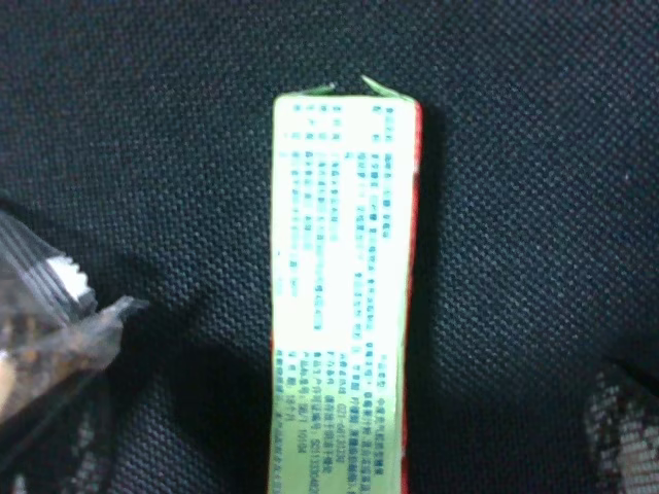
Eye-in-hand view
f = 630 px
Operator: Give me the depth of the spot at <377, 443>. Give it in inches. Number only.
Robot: 5.0
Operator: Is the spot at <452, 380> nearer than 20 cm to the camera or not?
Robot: Yes.
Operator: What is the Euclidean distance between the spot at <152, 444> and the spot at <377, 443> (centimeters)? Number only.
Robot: 5.3
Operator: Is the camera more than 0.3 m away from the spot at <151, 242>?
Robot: No.
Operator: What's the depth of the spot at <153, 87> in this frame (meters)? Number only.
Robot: 0.140
